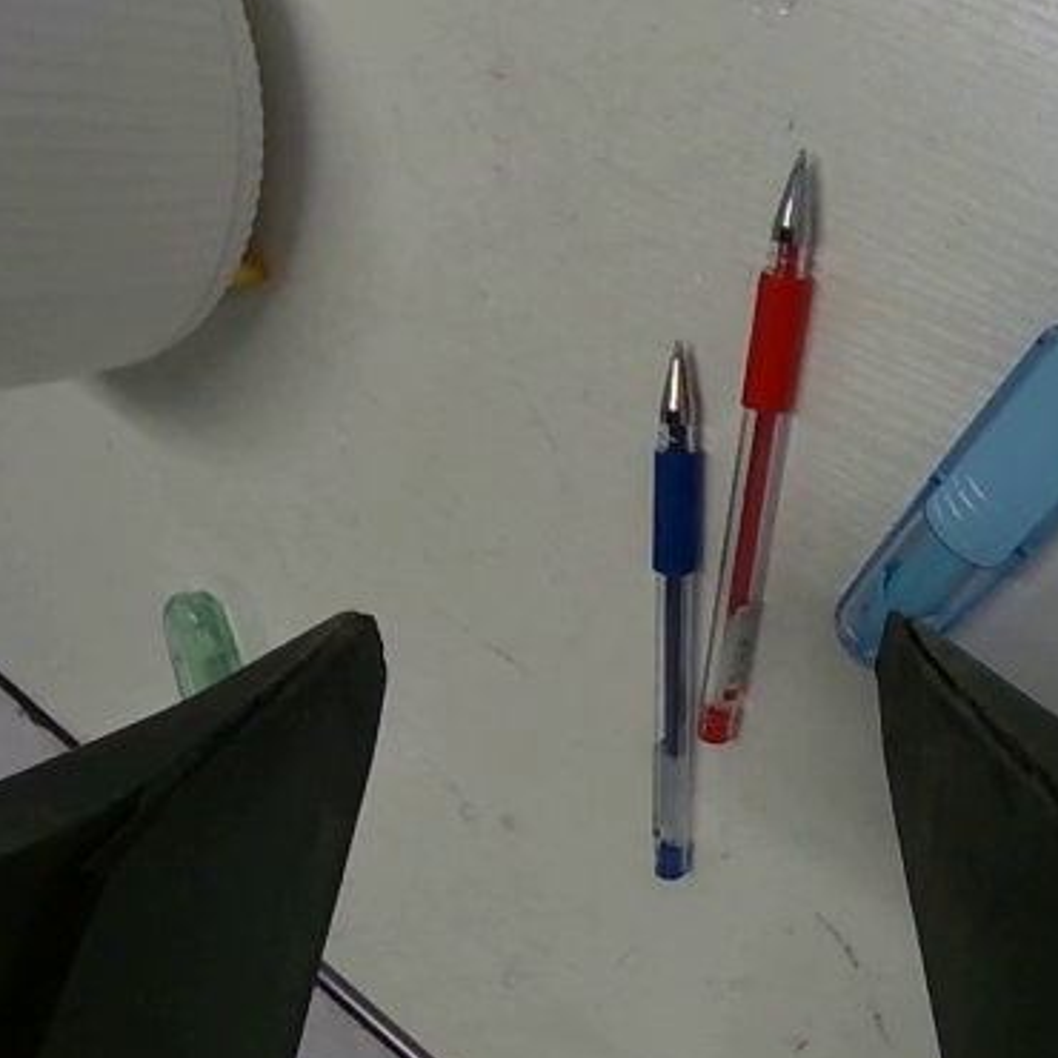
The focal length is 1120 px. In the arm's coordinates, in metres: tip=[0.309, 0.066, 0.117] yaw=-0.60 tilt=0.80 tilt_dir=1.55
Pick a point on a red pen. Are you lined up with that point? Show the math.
Red pen: pixel (753, 487)
Where the gripper would land if it went straight down: (897, 491)
Error right in the image ~ -0.032 m
Error up in the image ~ -0.003 m
Image right, in the arm's axes = (cos(yaw), sin(yaw)) = (cos(-0.60), sin(-0.60)) = (0.825, -0.565)
Image up, in the arm's axes = (-sin(yaw), cos(yaw)) = (0.565, 0.825)
Move = error right * image right + error up * image up = -0.032 * (0.825, -0.565) + (-0.003) * (0.565, 0.825) = (-0.028, 0.016) m
New position = tip + move = (0.309, 0.066) + (-0.028, 0.016) = (0.281, 0.082) m
Length of the move = sqrt((-0.028)**2 + 0.016**2) = 0.032 m
Lined up (within 0.02 m)? 0.032 >= 0.02, so no
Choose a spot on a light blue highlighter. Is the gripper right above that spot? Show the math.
Light blue highlighter: pixel (1005, 496)
Where the gripper would land if it went straight down: (897, 491)
Error right in the image ~ 0.026 m
Error up in the image ~ 0.004 m
Image right, in the arm's axes = (cos(yaw), sin(yaw)) = (cos(-0.60), sin(-0.60)) = (0.825, -0.565)
Image up, in the arm's axes = (-sin(yaw), cos(yaw)) = (0.565, 0.825)
Move = error right * image right + error up * image up = 0.026 * (0.825, -0.565) + 0.004 * (0.565, 0.825) = (0.024, -0.011) m
New position = tip + move = (0.309, 0.066) + (0.024, -0.011) = (0.333, 0.055) m
Length of the move = sqrt(0.024**2 + (-0.011)**2) = 0.026 m
Lined up (within 0.02 m)? 0.026 >= 0.02, so no
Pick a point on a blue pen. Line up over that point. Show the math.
Blue pen: pixel (673, 587)
Where the gripper would land if it went straight down: (897, 491)
Error right in the image ~ -0.053 m
Error up in the image ~ -0.029 m
Image right, in the arm's axes = (cos(yaw), sin(yaw)) = (cos(-0.60), sin(-0.60)) = (0.825, -0.565)
Image up, in the arm's axes = (-sin(yaw), cos(yaw)) = (0.565, 0.825)
Move = error right * image right + error up * image up = -0.053 * (0.825, -0.565) + (-0.029) * (0.565, 0.825) = (-0.060, 0.006) m
New position = tip + move = (0.309, 0.066) + (-0.060, 0.006) = (0.249, 0.072) m
Length of the move = sqrt((-0.060)**2 + 0.006**2) = 0.060 m
Lined up to begin with (within 0.02 m)? 0.060 >= 0.02, so no
